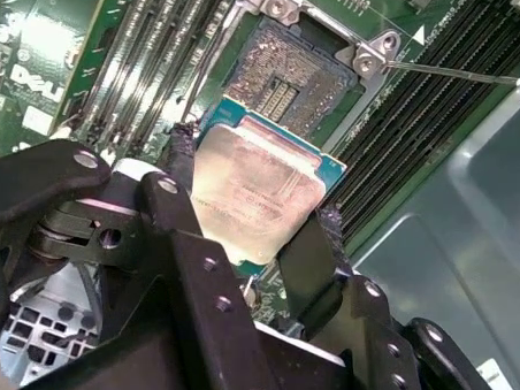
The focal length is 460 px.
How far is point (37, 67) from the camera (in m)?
0.210
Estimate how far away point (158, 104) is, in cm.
21.5
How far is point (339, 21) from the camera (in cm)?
19.3
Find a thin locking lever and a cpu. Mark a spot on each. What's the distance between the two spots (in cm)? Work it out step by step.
Thin locking lever: pixel (455, 71), depth ≈ 15.7 cm
Cpu: pixel (258, 183), depth ≈ 14.2 cm
Offset in the image plane ≈ 8.1 cm
Depth offset = 15.7 - 14.2 = 1.5 cm
Total distance = √(offset in the image plane² + depth offset²) = √(8.1² + 1.5²) = 8.2 cm
